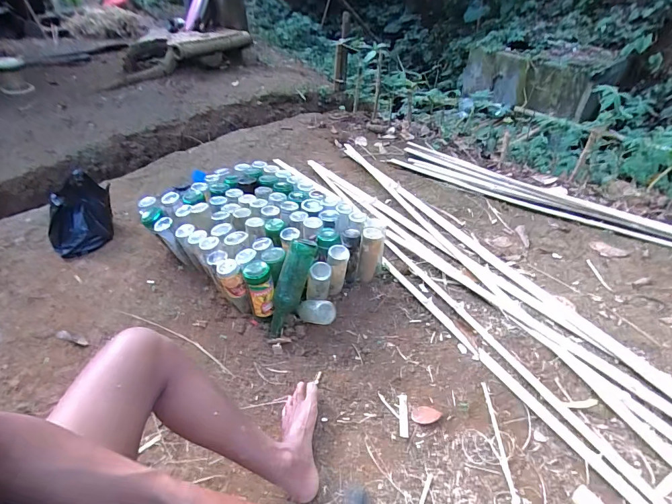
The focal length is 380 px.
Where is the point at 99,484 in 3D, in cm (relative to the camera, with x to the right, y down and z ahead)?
(-24.3, 24.0, 39.0)

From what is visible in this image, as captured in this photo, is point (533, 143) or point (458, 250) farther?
point (533, 143)

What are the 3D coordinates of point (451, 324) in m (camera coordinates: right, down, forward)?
(0.333, 0.211, 1.095)

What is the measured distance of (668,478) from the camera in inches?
31.47

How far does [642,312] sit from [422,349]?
70.8 cm

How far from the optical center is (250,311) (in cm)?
109.7

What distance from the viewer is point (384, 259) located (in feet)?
4.218

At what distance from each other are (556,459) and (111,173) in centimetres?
252.1

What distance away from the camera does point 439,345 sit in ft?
3.420

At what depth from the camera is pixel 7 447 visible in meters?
0.359

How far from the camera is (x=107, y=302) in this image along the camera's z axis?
1.220 meters

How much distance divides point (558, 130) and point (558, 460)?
2044mm

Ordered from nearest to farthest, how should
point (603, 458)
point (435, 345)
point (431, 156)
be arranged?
1. point (603, 458)
2. point (435, 345)
3. point (431, 156)

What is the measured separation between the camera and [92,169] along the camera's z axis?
2.247 metres

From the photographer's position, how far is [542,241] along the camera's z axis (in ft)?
4.629

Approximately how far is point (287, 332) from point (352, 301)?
22.2 centimetres

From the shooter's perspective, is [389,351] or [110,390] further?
[389,351]

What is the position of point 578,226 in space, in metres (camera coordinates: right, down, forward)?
(0.954, -0.102, 1.490)

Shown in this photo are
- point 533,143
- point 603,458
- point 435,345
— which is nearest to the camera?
point 603,458

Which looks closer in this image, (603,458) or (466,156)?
(603,458)

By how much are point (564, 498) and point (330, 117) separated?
7.628ft

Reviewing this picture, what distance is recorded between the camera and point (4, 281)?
130.4 centimetres

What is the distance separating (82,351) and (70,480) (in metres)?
0.833
